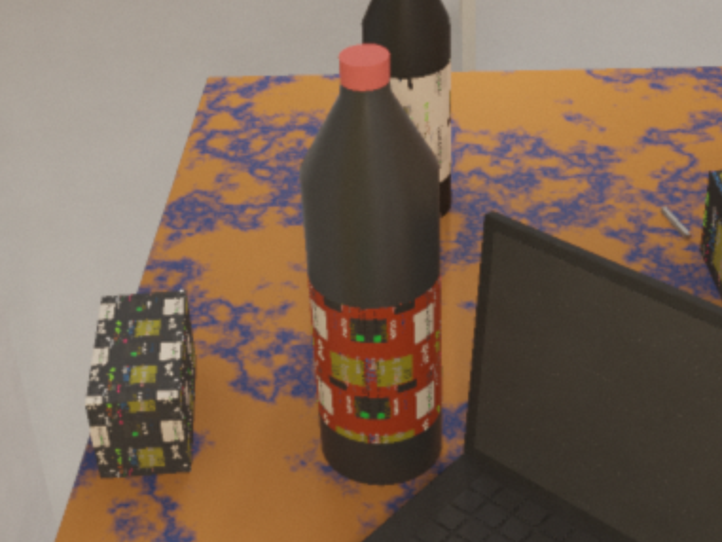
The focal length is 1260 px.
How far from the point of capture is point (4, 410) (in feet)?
5.411

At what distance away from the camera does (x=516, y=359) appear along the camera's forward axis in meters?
0.830

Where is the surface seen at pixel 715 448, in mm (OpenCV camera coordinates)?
(203, 101, 748)

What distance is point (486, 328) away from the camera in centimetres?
83.8

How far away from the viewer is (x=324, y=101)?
1.351m

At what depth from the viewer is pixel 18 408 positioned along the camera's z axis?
1.702 m

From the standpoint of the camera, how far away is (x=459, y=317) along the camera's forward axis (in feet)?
3.412

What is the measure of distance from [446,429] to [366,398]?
111mm

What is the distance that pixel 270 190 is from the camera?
1.209 m

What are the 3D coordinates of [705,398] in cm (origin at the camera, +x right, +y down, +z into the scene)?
(19.6, 7.2, 74.0)

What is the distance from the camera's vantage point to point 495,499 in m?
0.860

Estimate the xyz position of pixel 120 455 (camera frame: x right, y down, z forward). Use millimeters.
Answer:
(-170, 130, 892)

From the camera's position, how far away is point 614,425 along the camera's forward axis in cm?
79.4
